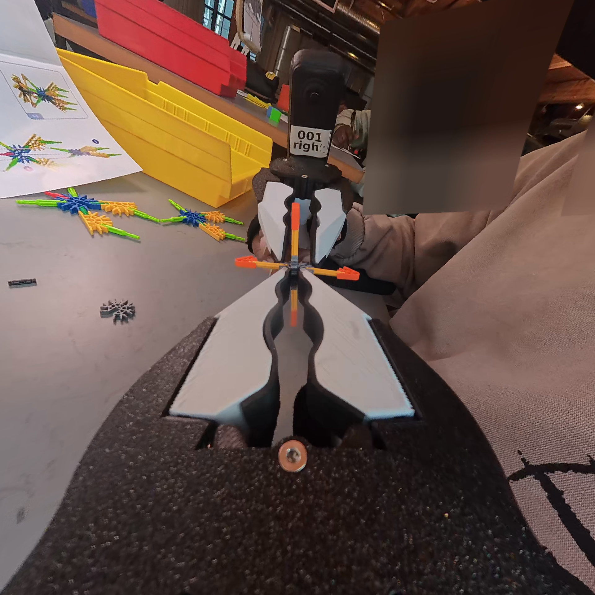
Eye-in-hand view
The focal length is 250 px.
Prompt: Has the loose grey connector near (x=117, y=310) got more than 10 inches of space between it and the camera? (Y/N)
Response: N

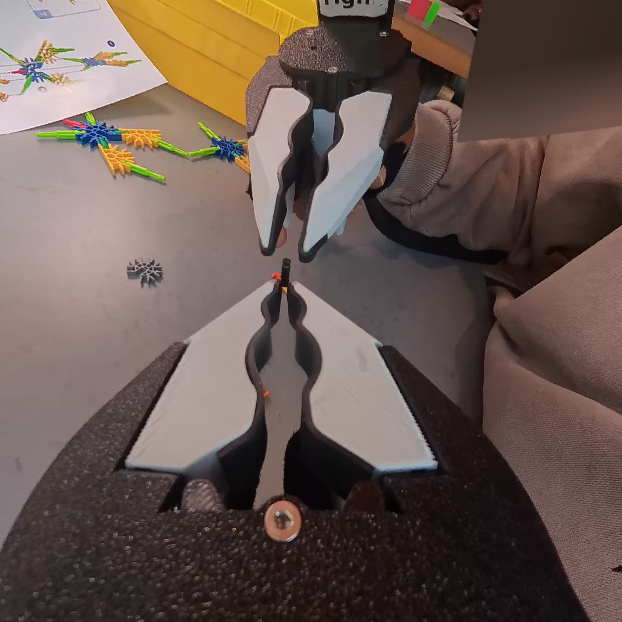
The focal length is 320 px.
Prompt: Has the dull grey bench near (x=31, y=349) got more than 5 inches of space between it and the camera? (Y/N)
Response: Y

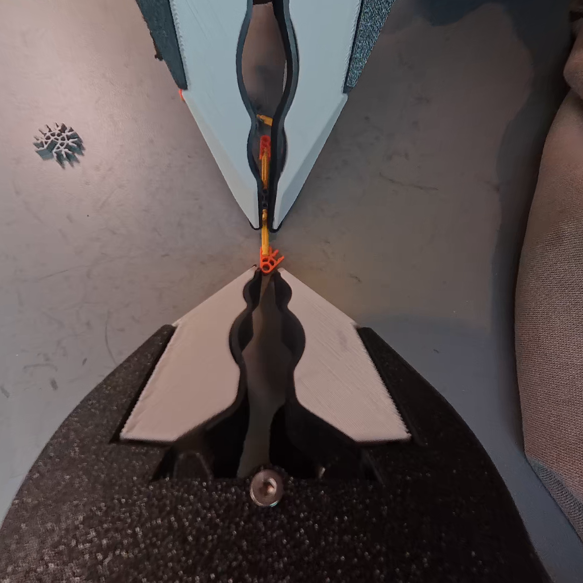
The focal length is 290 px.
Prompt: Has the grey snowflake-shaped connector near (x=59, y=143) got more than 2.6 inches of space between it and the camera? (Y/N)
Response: Y

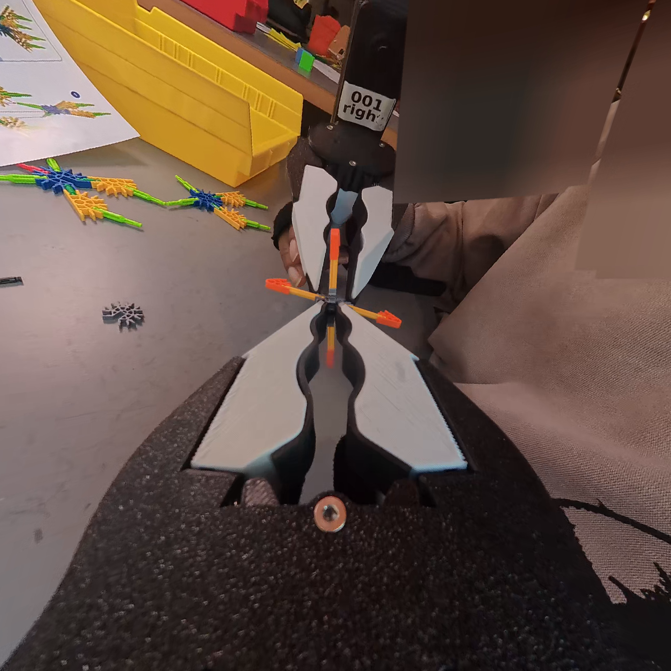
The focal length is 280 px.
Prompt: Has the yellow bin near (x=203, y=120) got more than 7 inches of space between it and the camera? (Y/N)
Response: Y

